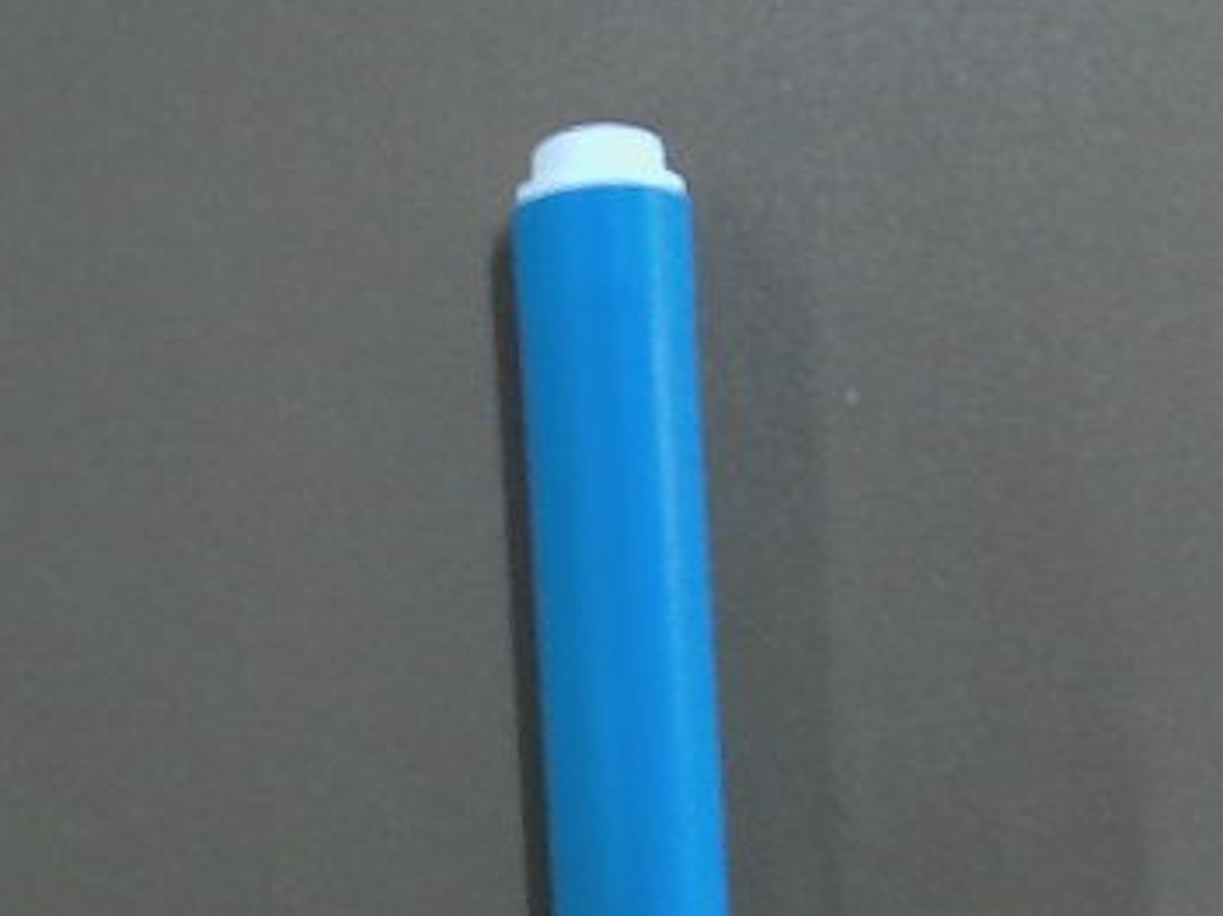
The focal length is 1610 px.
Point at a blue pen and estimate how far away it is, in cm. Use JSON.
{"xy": [601, 228], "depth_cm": 13.7}
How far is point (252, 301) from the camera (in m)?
0.147
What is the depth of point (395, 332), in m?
0.148
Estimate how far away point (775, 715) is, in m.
0.149
